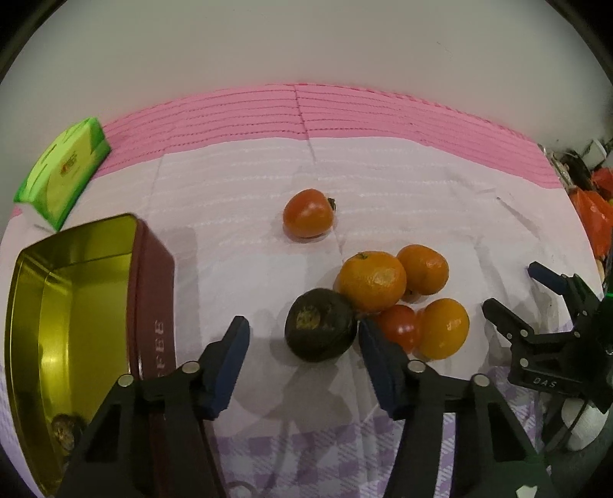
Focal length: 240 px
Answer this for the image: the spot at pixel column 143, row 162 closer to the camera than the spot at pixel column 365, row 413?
No

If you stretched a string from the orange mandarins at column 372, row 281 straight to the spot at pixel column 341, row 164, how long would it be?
Close to 12.6 centimeters.

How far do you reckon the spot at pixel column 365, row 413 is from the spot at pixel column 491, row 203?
It's about 24.3 centimeters.

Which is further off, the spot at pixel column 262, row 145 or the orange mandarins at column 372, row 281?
The spot at pixel column 262, row 145 is more distant.

